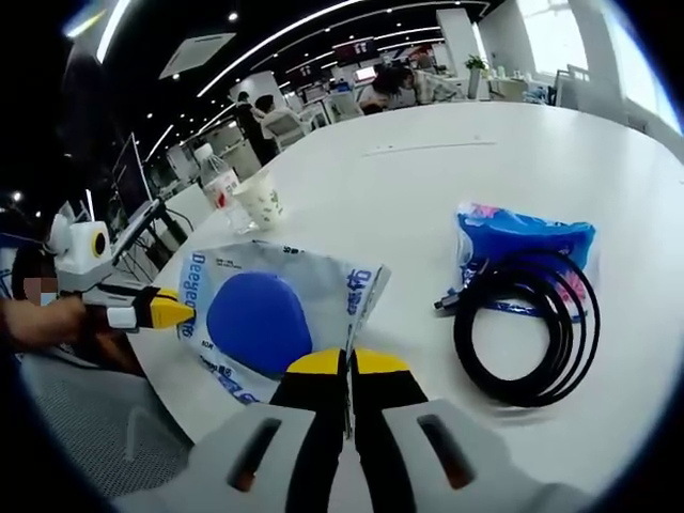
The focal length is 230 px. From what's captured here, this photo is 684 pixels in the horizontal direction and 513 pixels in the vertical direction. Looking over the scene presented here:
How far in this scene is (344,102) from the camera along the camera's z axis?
2247 millimetres

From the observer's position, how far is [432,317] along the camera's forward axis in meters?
0.16

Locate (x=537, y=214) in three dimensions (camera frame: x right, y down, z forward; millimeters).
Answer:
(219, -43, 188)

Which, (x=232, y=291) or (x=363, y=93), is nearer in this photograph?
(x=232, y=291)

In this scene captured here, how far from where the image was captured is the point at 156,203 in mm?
488

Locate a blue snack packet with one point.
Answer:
[513,237]

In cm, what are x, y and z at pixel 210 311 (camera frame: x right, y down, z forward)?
(-13.0, 5.7, 18.1)

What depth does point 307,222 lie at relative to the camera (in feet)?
1.09

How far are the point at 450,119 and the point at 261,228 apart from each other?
2.026ft

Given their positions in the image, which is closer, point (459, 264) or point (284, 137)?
point (459, 264)

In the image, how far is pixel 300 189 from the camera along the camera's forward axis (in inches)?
17.66

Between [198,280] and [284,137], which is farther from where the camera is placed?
[284,137]

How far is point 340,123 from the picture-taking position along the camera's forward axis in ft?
3.25

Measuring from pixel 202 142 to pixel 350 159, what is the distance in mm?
5964

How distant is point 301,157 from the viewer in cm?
66.5

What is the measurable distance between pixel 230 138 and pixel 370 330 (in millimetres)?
6018

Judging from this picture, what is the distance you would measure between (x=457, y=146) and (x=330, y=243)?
32.9 cm

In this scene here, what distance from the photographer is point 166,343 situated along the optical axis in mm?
235
